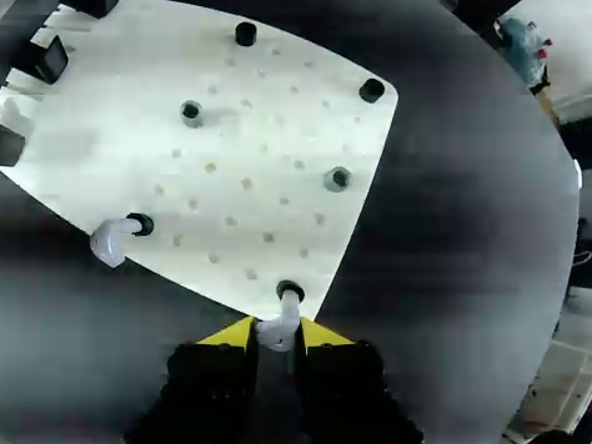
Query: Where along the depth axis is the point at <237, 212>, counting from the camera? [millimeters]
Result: 126 mm.
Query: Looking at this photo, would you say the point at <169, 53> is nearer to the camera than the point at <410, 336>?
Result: Yep.
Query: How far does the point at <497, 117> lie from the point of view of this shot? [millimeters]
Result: 181 mm.
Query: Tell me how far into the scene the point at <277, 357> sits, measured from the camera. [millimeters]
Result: 134 mm.
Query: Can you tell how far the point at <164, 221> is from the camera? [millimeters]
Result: 119 mm.
